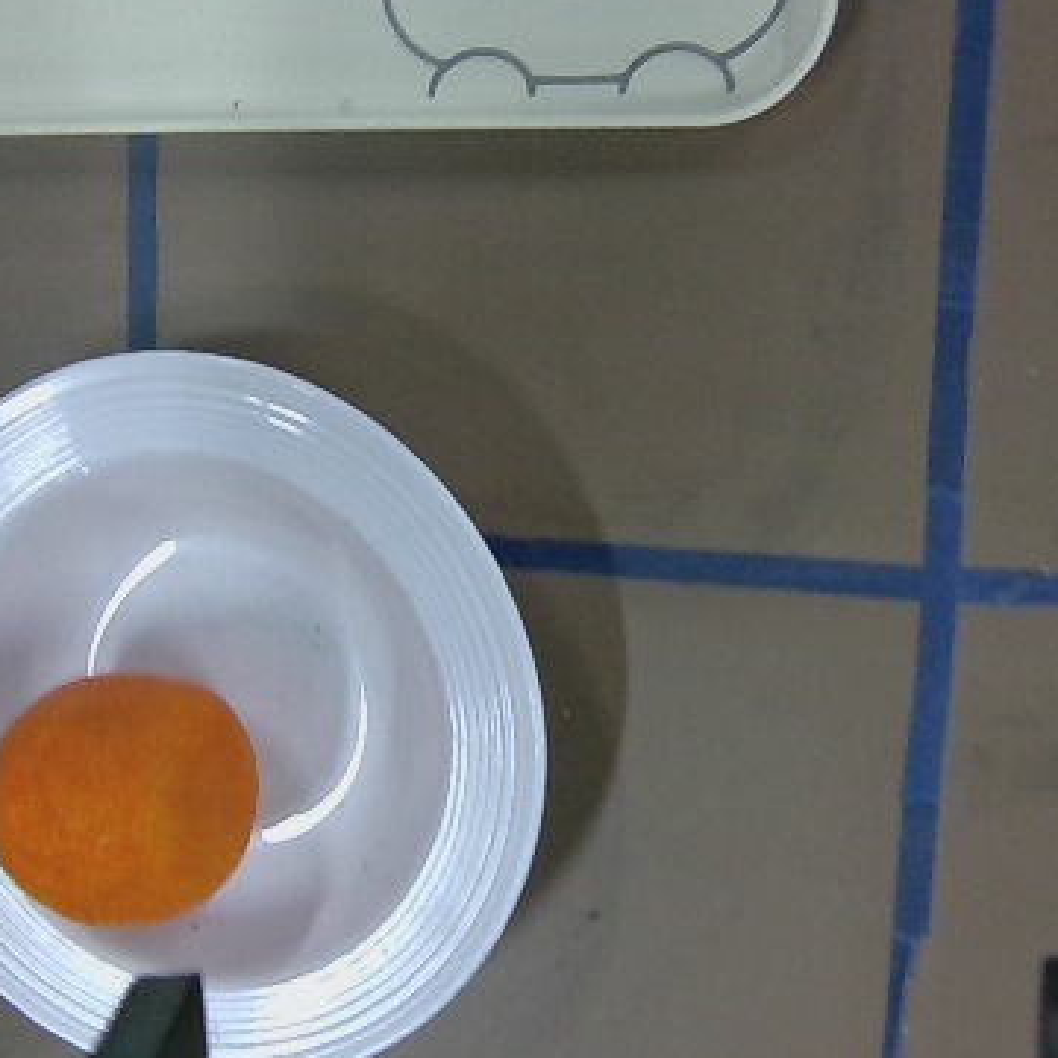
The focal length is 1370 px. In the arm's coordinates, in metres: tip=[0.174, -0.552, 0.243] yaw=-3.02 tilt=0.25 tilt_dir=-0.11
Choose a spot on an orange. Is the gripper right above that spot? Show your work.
Orange: at (119, 780)
Spot straight below the gripper: (759, 653)
Error right in the picture ≈ -0.172 m
Error up in the picture ≈ -0.028 m
Picture right, in the arm's axes = (cos(yaw), sin(yaw)) = (cos(-3.02), sin(-3.02)) = (-0.993, -0.121)
Picture up, in the arm's axes = (-sin(yaw), cos(yaw)) = (0.121, -0.993)
Move = error right · picture right + error up · picture up = -0.172 · (-0.993, -0.121) + (-0.028) · (0.121, -0.993) = (0.167, 0.049) m
Goal = tip + move = (0.174, -0.552) + (0.167, 0.049) = (0.341, -0.503) m
Length of the move = √(0.167² + 0.049²) = 0.174 m
Lined up (within 0.02 m)? 0.174 ≥ 0.02, so no
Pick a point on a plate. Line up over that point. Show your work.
Plate: at (186, 515)
Spot straight below the gripper: (759, 653)
Error right in the picture ≈ -0.171 m
Error up in the picture ≈ 0.042 m
Picture right, in the arm's axes = (cos(yaw), sin(yaw)) = (cos(-3.02), sin(-3.02)) = (-0.993, -0.121)
Picture up, in the arm's axes = (-sin(yaw), cos(yaw)) = (0.121, -0.993)
Move = error right · picture right + error up · picture up = -0.171 · (-0.993, -0.121) + 0.042 · (0.121, -0.993) = (0.175, -0.021) m
Goal = tip + move = (0.174, -0.552) + (0.175, -0.021) = (0.349, -0.573) m
Length of the move = √(0.175² + (-0.021)²) = 0.176 m
Lined up already (within 0.02 m)? 0.176 ≥ 0.02, so no
